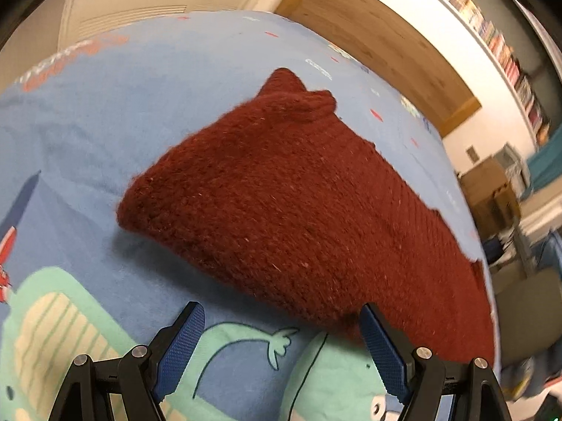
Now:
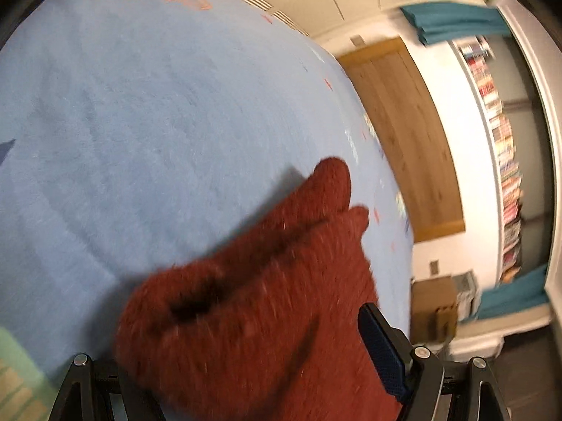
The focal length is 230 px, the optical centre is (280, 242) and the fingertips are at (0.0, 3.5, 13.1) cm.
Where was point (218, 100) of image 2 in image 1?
[168, 85]
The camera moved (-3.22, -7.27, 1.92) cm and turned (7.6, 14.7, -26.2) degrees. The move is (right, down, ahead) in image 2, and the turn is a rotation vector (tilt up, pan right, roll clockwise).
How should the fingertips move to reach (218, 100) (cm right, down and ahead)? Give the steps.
Match in image 1: (168, 85)
Lens distortion: too large to triangulate
Estimated depth ~ 14.4 cm
Right of the camera ~ -4.7 cm
Down from the camera ~ -10.7 cm
Offset = (right, down, depth) - fingertips = (-4.7, -10.7, 14.4) - (0.0, 3.5, 13.1) = (-4.7, -14.2, 1.3) cm
Between the fingers? no
